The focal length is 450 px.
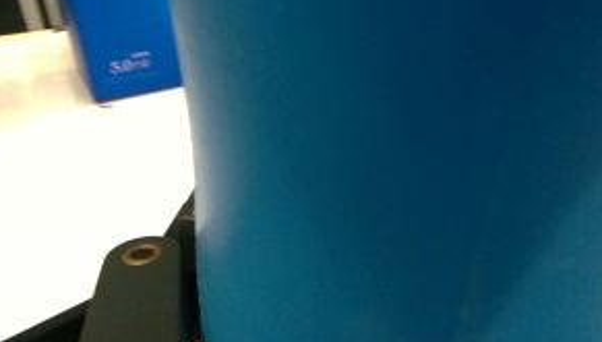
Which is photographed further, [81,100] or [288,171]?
[81,100]

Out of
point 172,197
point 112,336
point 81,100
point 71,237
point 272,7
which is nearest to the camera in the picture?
point 272,7

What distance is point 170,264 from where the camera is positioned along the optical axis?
0.084 metres

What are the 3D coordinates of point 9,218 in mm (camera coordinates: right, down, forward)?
(-175, 28, 277)

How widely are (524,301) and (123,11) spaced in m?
0.389

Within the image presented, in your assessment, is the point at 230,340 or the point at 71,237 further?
the point at 71,237

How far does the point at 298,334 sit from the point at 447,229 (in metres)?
0.026

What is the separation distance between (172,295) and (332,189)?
40 millimetres

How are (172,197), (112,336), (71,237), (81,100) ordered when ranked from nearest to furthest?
(112,336), (71,237), (172,197), (81,100)

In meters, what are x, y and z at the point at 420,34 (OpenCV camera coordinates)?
(0.011, -0.012, 0.040)

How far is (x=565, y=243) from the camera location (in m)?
0.050

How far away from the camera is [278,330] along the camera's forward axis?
64 mm

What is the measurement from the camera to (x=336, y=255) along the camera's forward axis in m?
0.054

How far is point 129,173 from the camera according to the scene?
0.316 meters

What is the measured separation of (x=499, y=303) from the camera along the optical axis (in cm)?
5.4

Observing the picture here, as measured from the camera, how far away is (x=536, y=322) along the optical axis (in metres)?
0.056

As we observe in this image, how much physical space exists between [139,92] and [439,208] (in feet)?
1.324

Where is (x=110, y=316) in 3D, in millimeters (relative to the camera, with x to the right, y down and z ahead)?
(-29, 22, 71)

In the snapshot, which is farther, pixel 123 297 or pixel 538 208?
pixel 123 297

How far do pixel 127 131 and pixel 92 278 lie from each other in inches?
5.95

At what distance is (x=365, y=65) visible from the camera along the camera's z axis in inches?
1.68

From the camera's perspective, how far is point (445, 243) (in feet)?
0.164

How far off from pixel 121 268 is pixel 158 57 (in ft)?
1.167
